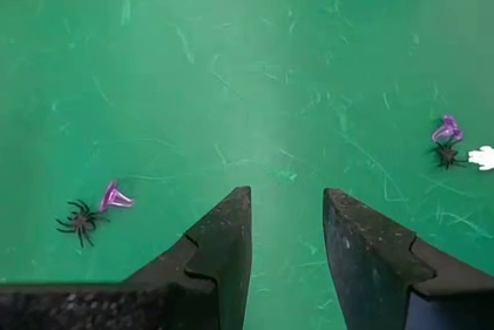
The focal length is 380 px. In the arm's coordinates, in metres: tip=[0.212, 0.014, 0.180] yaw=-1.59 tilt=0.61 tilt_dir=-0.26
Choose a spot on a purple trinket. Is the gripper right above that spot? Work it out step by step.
Purple trinket: at (116, 195)
Going straight down, the gripper lands at: (229, 221)
Gap right in the picture ≈ -0.082 m
Gap up in the picture ≈ 0.018 m
Picture right, in the arm's axes = (cos(yaw), sin(yaw)) = (cos(-1.59), sin(-1.59)) = (-0.019, -1.000)
Picture up, in the arm's axes = (-sin(yaw), cos(yaw)) = (1.000, -0.019)
Move = gap right × picture right + gap up × picture up = -0.082 × (-0.019, -1.000) + 0.018 × (1.000, -0.019) = (0.020, 0.082) m
Goal = tip + move = (0.212, 0.014) + (0.020, 0.082) = (0.232, 0.096) m
Length of the move = √(0.020² + 0.082²) = 0.084 m
Lined up (within 0.02 m)? 0.084 ≥ 0.02, so no
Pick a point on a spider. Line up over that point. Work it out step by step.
Spider: at (83, 223)
Going straight down, the gripper lands at: (229, 221)
Gap right in the picture ≈ -0.104 m
Gap up in the picture ≈ -0.002 m
Picture right, in the arm's axes = (cos(yaw), sin(yaw)) = (cos(-1.59), sin(-1.59)) = (-0.019, -1.000)
Picture up, in the arm's axes = (-sin(yaw), cos(yaw)) = (1.000, -0.019)
Move = gap right × picture right + gap up × picture up = -0.104 × (-0.019, -1.000) + (-0.002) × (1.000, -0.019) = (0.000, 0.104) m
Goal = tip + move = (0.212, 0.014) + (0.000, 0.104) = (0.212, 0.118) m
Length of the move = √(0.000² + 0.104²) = 0.104 m
Lined up before the move (within 0.02 m)? 0.104 ≥ 0.02, so no
